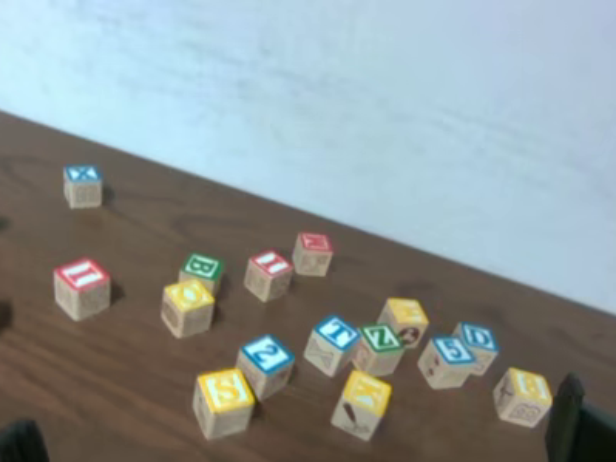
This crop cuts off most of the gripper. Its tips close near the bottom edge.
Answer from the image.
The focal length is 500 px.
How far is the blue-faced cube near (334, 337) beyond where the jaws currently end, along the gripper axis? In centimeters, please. Around 26.3 cm to go.
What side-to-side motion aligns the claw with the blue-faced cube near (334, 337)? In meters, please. It comes to 0.033 m to the right.
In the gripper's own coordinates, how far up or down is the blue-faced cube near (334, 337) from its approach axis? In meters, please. Go 0.134 m down.
